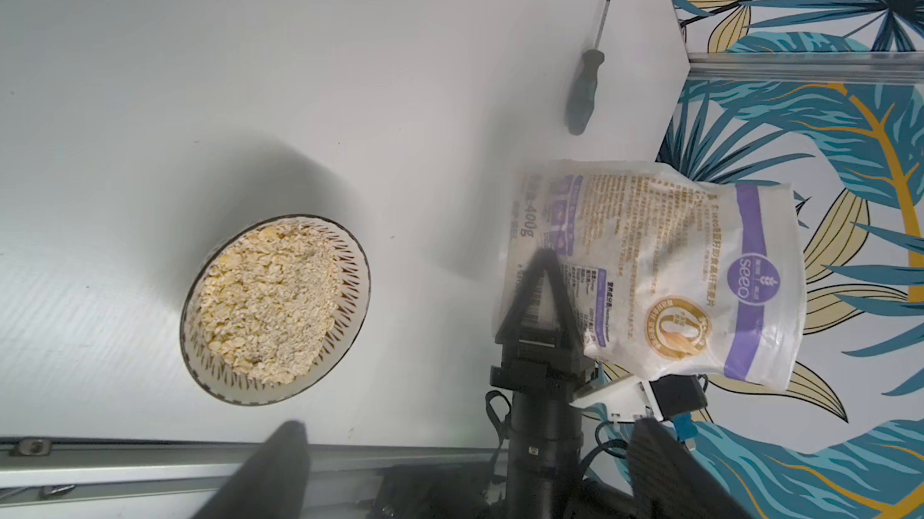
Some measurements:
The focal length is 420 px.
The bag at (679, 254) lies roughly 10 inches from the fingertips.
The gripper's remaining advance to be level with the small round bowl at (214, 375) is 4 inches.
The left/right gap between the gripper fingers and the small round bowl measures 6 inches to the left.
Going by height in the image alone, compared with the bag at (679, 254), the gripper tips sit lower.
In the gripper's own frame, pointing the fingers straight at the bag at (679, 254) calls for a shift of 6 inches to the right and 3 inches down.
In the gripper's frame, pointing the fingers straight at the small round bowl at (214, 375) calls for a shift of 6 inches to the left and 4 inches down.
